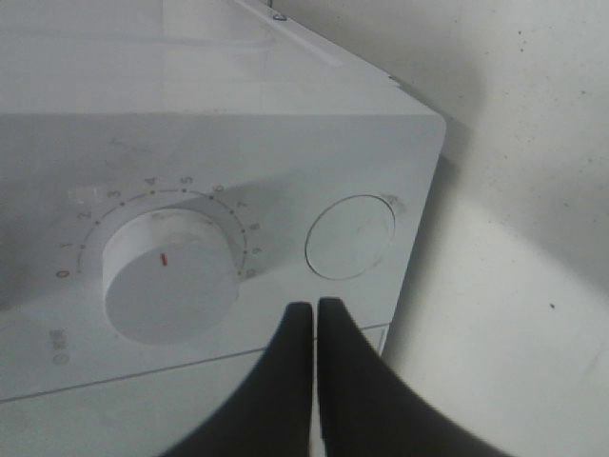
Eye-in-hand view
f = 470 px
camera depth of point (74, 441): 0.169 meters
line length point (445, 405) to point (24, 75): 0.179 meters
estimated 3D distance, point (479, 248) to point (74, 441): 0.158 meters
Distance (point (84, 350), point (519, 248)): 0.141 meters
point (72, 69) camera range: 0.136 meters
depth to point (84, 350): 0.149 meters
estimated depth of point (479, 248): 0.169 meters
